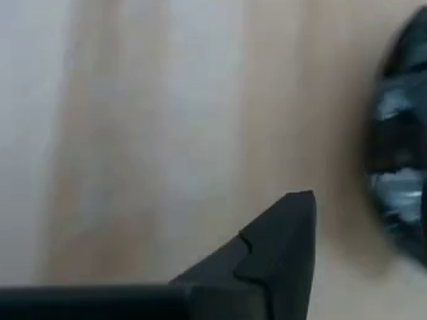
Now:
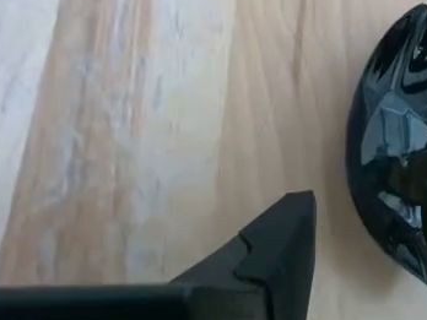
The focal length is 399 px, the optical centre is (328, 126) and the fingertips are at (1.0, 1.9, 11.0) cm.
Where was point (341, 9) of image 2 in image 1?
[347, 6]
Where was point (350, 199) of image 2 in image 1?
[355, 188]
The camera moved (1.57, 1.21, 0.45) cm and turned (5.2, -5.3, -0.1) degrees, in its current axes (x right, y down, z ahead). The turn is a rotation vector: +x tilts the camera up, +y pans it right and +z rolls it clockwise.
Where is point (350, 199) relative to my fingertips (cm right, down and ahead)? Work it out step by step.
Same point in image 1: (355, 188)
Lens distortion: small
Without the rotation = (355, 188) rotated by (-5.2, 5.3, 0.1) degrees = (393, 227)
Parallax in x = 393 - 350 = 43 px
Pixels from centre = 393 - 328 = 65 px
Depth = (focal length × move right - pixels from centre × move ahead) / parallax = (399 × 1.57 - 65 × 0.45) / 43 = (626.43 - 29.25) / 43 = 597.18 / 43 = 13.9 cm
Right of the camera = (x - centre x) × depth / focal length = (350 - 328) × 13.9 / 399 = 0.8 cm
Down from the camera = (y - centre y) × depth / focal length = (199 - 126) × 13.9 / 399 = 2.5 cm
From the fingertips = (right, down, depth) - fingertips = (0.8, 2.5, 13.9) - (1.0, 1.9, 11.0) = (-0.2, 0.6, 2.9) cm
Between the fingers? no
